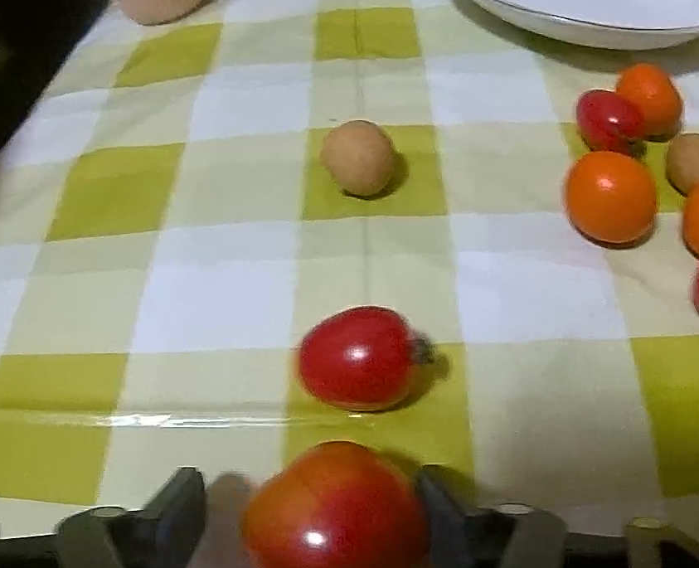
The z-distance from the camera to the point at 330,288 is 21 cm.
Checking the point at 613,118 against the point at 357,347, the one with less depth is the point at 357,347.
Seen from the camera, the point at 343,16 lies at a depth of 34 cm.
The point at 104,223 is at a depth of 25 cm.
